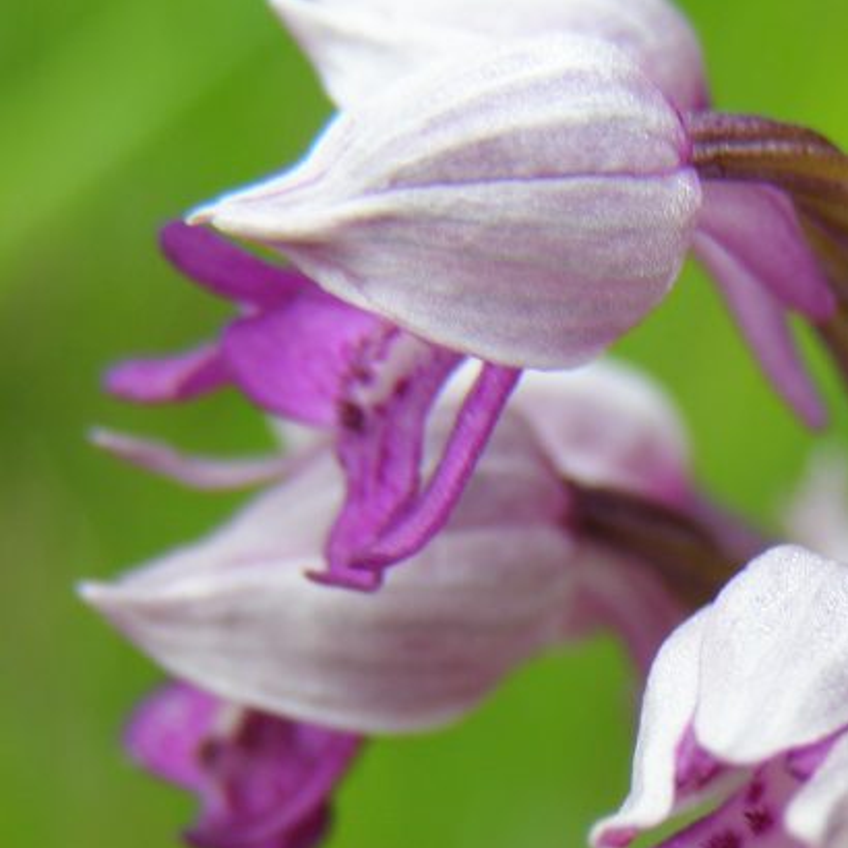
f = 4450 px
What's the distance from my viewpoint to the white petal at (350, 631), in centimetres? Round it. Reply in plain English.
13 centimetres, roughly.
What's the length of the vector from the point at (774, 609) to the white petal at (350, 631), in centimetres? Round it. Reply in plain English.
Straight line: 2 centimetres.
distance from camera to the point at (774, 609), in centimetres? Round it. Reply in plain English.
The point at (774, 609) sits about 11 centimetres away.
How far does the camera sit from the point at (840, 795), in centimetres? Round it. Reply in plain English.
Close to 11 centimetres.
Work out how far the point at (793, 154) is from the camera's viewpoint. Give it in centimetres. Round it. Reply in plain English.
It's roughly 12 centimetres from the lens.
